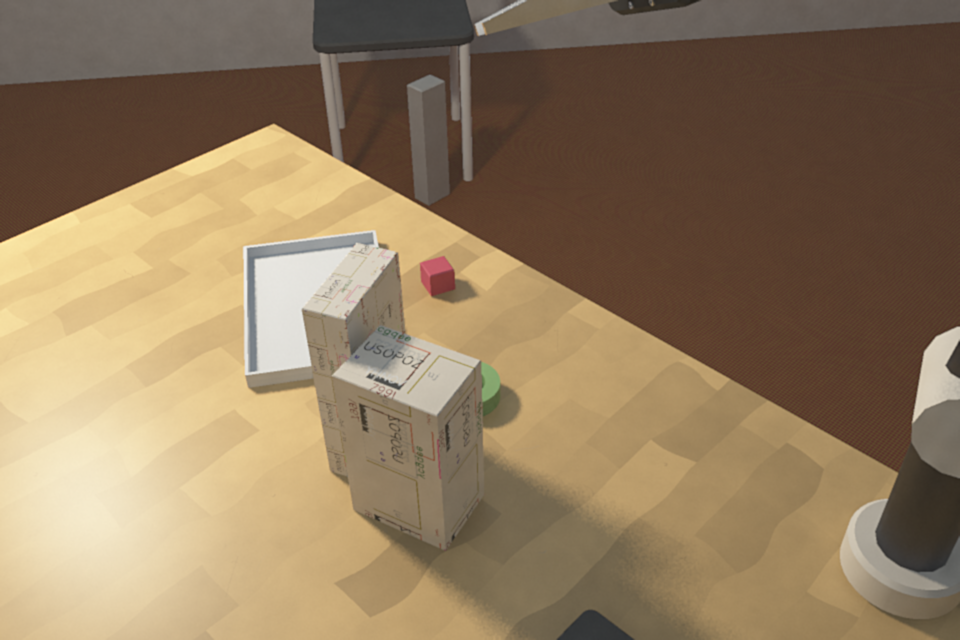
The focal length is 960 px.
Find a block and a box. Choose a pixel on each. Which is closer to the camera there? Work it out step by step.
Block: pixel (437, 275), depth ~ 99.9 cm
Box: pixel (412, 434), depth ~ 69.3 cm
Compare the depths: 69.3 < 99.9
Closer to the camera: box
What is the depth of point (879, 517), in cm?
74.0
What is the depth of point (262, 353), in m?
0.94
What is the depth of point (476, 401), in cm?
72.5
